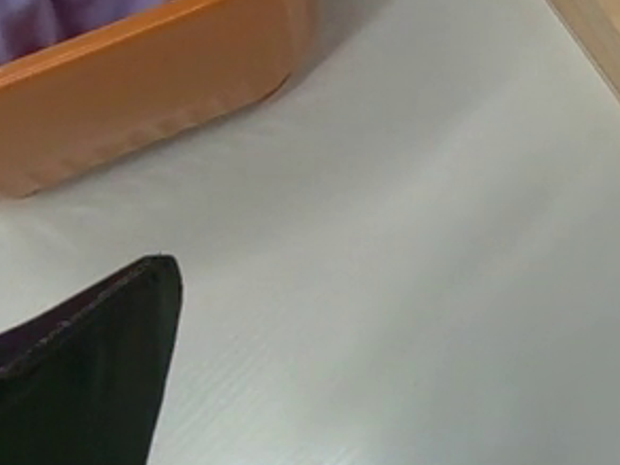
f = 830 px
I'd like to know the distance between point (336, 234) and point (338, 107). I need it in millimeters. No need to be exact. 74 millimeters
the depth at point (587, 196), in millimeters? No need to be exact. 447 millimeters
Check: point (338, 107) nearer than 200 millimeters to camera? (Y/N) N
Estimate depth: point (336, 234). I need it in millimeters. No need to be exact. 458 millimeters
what's the real distance point (587, 196) to point (419, 168)
I need it in millimeters. No need to be exact. 95 millimeters
does the camera sit more than 900 millimeters from point (20, 243)
(Y/N) N
For the log: distance between point (64, 200) and point (20, 243), in millimeters? No need to be exact. 32 millimeters
